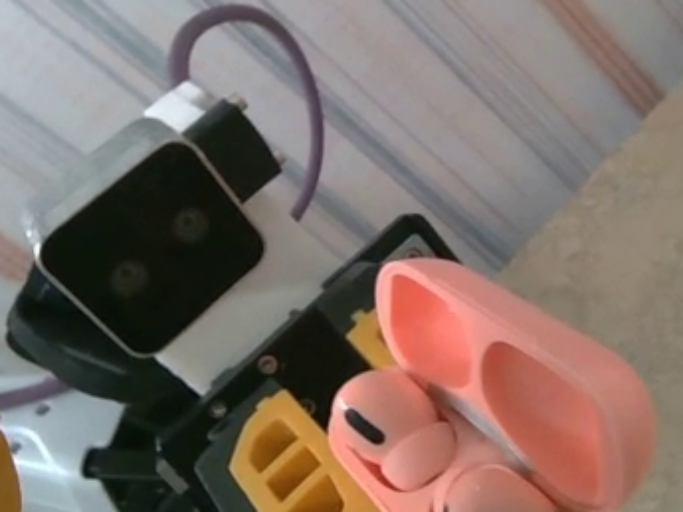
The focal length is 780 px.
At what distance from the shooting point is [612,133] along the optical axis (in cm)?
78.9

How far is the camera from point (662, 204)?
0.631 metres

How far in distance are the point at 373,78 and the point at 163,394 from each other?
0.529 metres

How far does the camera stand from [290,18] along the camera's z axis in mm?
690

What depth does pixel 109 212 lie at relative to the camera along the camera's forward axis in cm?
19.7

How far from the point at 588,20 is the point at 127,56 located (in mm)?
437

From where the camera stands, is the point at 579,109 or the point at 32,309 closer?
the point at 32,309

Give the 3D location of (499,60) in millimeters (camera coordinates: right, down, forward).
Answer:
(154, -191, 738)

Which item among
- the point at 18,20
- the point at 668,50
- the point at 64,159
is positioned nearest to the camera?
the point at 18,20

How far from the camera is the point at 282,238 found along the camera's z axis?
21.9 cm

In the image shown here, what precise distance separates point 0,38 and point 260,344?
558 mm

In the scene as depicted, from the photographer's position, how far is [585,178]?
0.806 meters

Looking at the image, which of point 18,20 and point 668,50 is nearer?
point 18,20

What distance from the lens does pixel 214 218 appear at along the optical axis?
20.7cm

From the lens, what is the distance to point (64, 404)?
1.142 ft

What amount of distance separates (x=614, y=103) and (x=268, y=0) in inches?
14.44

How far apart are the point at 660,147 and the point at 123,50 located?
1.583 ft

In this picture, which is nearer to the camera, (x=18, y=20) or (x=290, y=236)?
(x=290, y=236)

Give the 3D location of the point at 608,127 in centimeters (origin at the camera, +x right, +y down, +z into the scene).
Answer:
(27.8, -13.4, 78.6)

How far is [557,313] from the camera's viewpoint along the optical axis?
0.657 metres

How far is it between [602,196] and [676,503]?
0.306 meters

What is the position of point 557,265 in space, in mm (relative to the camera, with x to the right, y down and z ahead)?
(194, 9, 693)

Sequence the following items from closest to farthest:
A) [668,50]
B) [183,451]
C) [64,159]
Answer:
1. [183,451]
2. [64,159]
3. [668,50]
